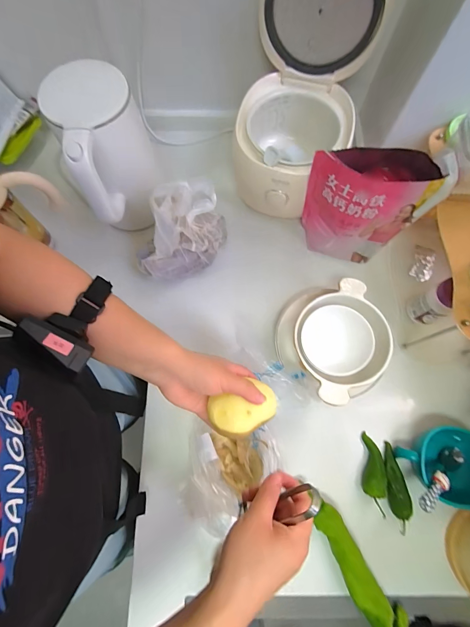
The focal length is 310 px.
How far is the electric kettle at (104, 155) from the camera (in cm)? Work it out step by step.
Edges: (70, 61), (139, 230)
Actual size ≈ 32.6 cm
Size in pixels = √((139 - 70)² + (230 - 61)²) = 183 px
Distance from the camera = focal length × actual size / size in pixels = 310 × 32.6 / 183 = 55.2 cm
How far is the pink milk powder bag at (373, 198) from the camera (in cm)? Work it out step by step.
Edges: (307, 187), (441, 187)
Actual size ≈ 23.8 cm
Size in pixels = 441 - 307 = 134 px
Distance from the camera = focal length × actual size / size in pixels = 310 × 23.8 / 134 = 55.1 cm
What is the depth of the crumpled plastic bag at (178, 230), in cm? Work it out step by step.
Edges: (183, 181), (183, 278)
Actual size ≈ 17.1 cm
Size in pixels = 278 - 181 = 97 px
Distance from the camera = focal length × actual size / size in pixels = 310 × 17.1 / 97 = 54.6 cm
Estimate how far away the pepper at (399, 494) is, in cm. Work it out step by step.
Edges: (384, 442), (409, 519)
Actual size ≈ 13.4 cm
Size in pixels = √((409 - 384)² + (519 - 442)²) = 81 px
Distance from the camera = focal length × actual size / size in pixels = 310 × 13.4 / 81 = 51.3 cm
